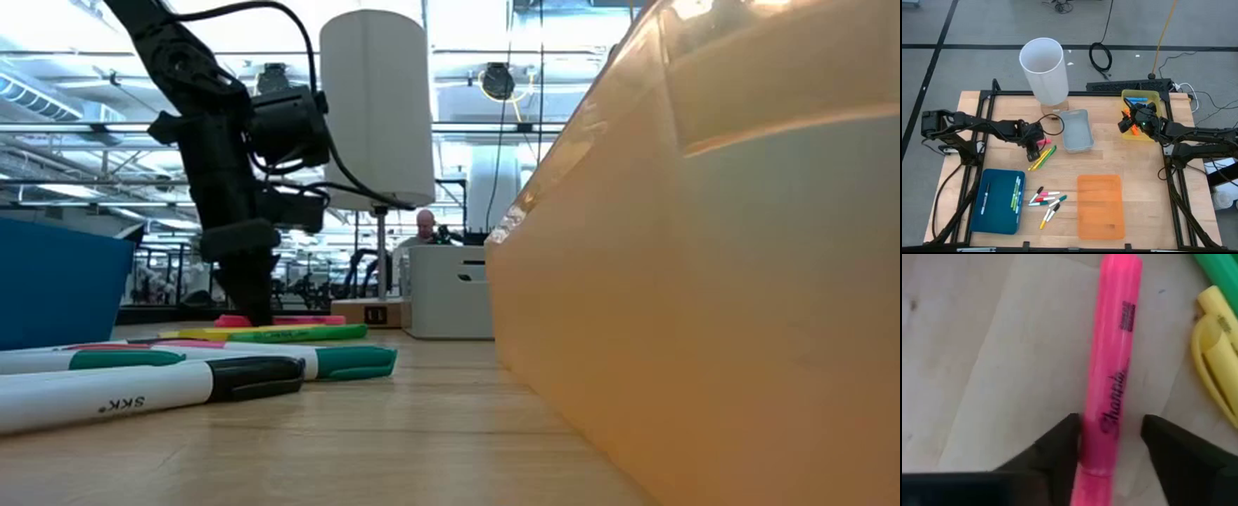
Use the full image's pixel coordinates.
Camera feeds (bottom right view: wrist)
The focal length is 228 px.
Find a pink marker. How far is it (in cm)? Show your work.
Pixel: (1110, 366)
Edges: (1088, 378), (1126, 383)
Apparent span = sqrt((1126 - 1088)**2 + (383 - 378)**2) = 38 px
True span ~ 1.5 cm
Distance from the camera = focal length * true span / apparent span = 228 * 1.5 / 38 = 9.0 cm
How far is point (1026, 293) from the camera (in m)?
0.093
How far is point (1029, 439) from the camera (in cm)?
9.4
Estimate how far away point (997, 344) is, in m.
0.096
